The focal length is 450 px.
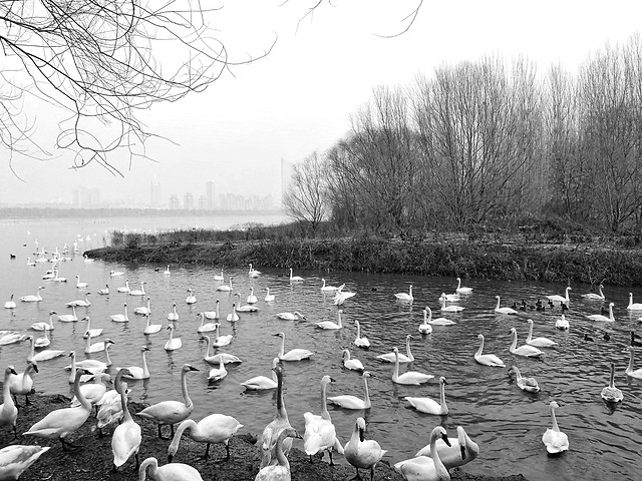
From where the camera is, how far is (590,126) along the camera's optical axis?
36031 mm

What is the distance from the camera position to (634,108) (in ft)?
105

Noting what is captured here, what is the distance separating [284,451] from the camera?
6.82m

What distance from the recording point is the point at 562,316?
17.5 meters

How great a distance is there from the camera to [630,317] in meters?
18.8

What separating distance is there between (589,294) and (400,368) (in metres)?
14.5

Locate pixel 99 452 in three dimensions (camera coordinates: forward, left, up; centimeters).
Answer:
(749, 370, -355)

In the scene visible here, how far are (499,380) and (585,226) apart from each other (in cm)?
2708

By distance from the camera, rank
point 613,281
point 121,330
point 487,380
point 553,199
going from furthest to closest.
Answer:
1. point 553,199
2. point 613,281
3. point 121,330
4. point 487,380

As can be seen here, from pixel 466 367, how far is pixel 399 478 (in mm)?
6710

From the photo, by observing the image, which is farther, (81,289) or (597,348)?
(81,289)

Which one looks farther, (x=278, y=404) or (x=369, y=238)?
(x=369, y=238)

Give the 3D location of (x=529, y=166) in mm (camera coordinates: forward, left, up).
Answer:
(36406, -16920, 5993)

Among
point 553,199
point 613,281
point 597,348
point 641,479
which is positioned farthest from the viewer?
point 553,199

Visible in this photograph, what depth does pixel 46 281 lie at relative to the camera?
99.3ft

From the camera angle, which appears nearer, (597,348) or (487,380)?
(487,380)

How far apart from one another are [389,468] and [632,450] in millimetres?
4776

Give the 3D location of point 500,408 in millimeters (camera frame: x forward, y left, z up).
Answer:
(10172, -4067, -3816)

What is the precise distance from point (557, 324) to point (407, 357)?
23.2 feet

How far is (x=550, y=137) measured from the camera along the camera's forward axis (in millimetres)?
43906

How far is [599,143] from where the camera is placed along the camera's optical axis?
3347 centimetres

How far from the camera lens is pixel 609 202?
3219 centimetres

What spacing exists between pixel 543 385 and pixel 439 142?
28.3 m
